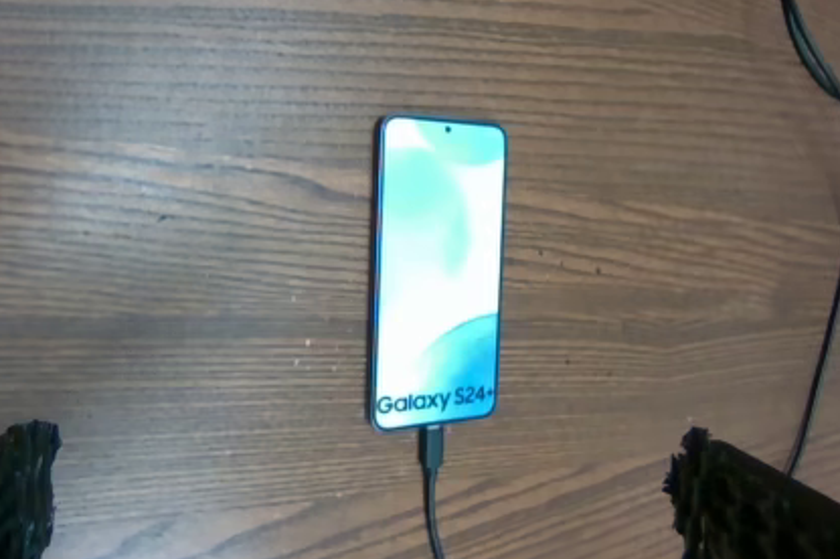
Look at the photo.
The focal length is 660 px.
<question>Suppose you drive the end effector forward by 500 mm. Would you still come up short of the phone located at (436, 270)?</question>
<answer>no</answer>
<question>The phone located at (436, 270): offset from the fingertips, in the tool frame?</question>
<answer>It's 33 mm to the right, 94 mm down and 226 mm forward.</answer>
